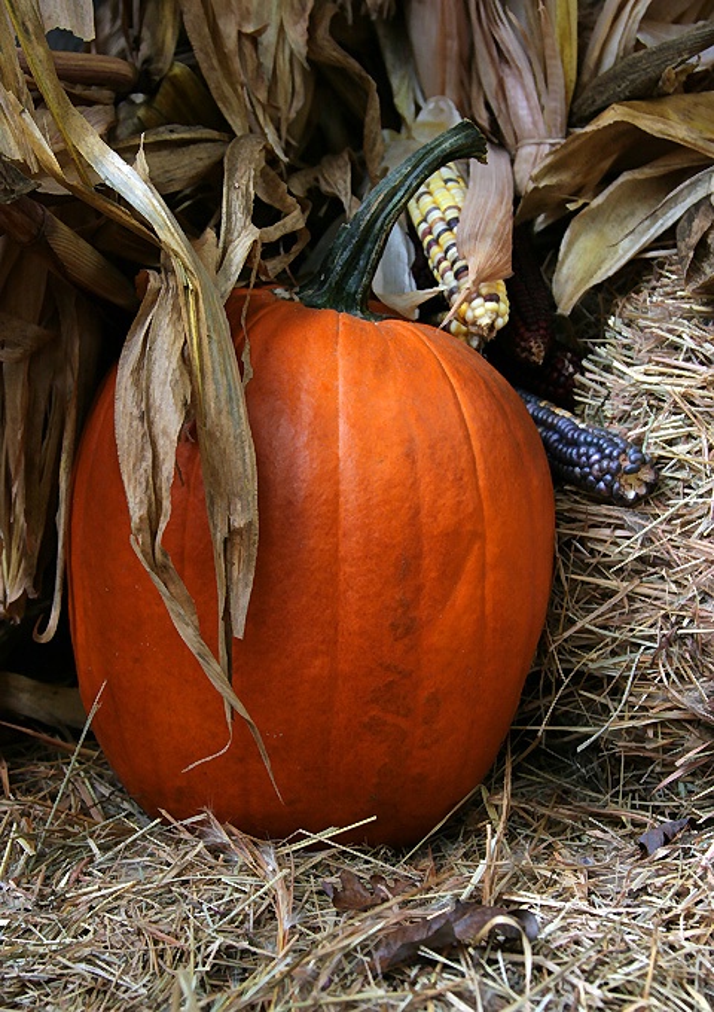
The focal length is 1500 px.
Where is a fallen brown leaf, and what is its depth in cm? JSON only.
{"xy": [451, 932], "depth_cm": 81.9}
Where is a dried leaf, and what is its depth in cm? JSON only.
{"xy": [155, 465], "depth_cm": 89.9}
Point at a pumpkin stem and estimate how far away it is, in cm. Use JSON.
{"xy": [380, 223], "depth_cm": 101.4}
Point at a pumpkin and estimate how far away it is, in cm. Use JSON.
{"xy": [332, 584], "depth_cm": 92.9}
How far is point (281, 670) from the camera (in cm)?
93.2
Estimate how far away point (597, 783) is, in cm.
106.5
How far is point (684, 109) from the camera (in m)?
1.08
